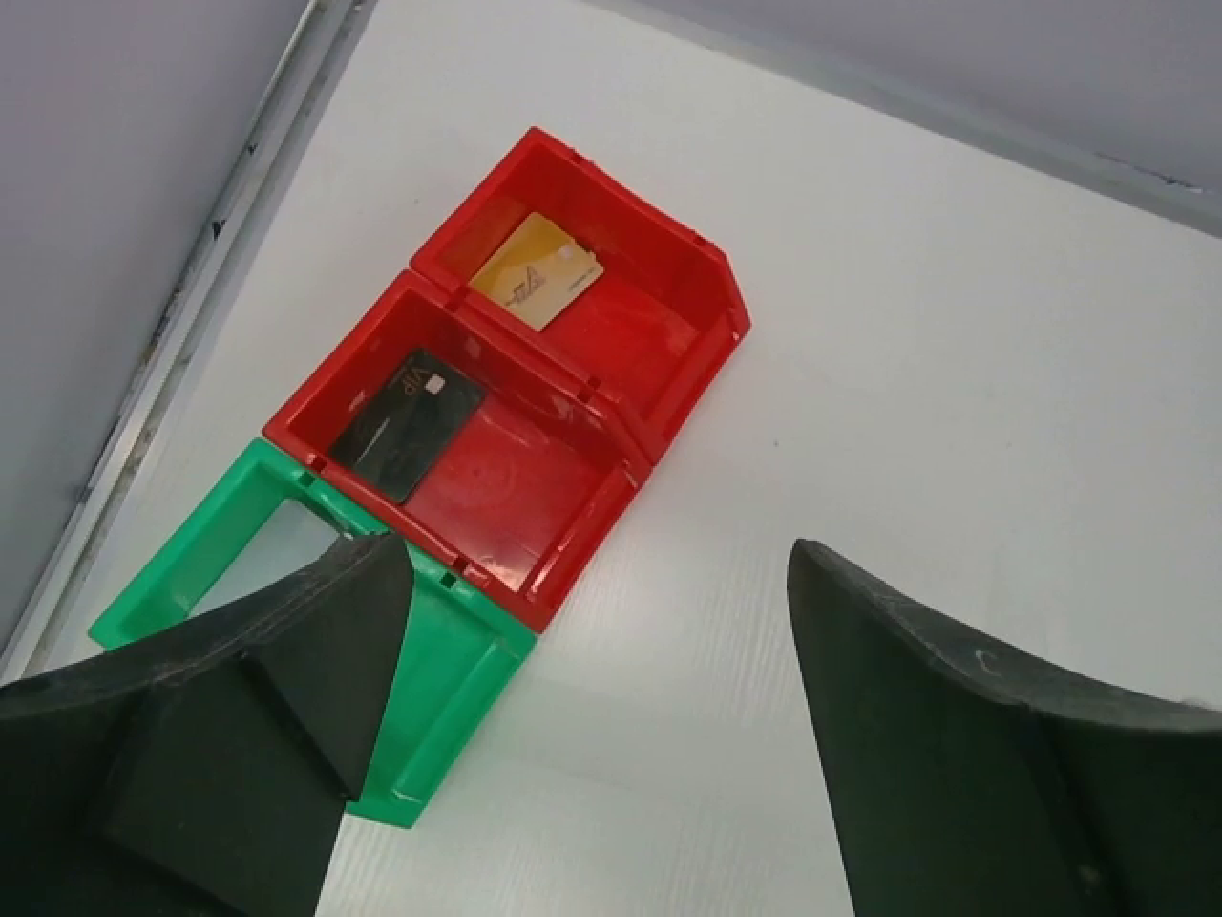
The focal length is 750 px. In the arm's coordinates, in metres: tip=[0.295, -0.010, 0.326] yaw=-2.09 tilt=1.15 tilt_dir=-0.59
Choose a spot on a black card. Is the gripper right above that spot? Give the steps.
Black card: pixel (409, 421)
Spot straight below the gripper: (531, 622)
Offset right in the image ≈ -0.077 m
Offset up in the image ≈ 0.121 m
Image right, in the arm's axes = (cos(yaw), sin(yaw)) = (cos(-2.09), sin(-2.09)) = (-0.496, -0.868)
Image up, in the arm's axes = (-sin(yaw), cos(yaw)) = (0.868, -0.496)
Move = offset right × image right + offset up × image up = -0.077 × (-0.496, -0.868) + 0.121 × (0.868, -0.496) = (0.143, 0.007) m
Target = tip + move = (0.295, -0.010) + (0.143, 0.007) = (0.438, -0.003) m
Distance to move = √(0.143² + 0.007²) = 0.143 m
Lined up (within 0.02 m)? 0.143 ≥ 0.02, so no
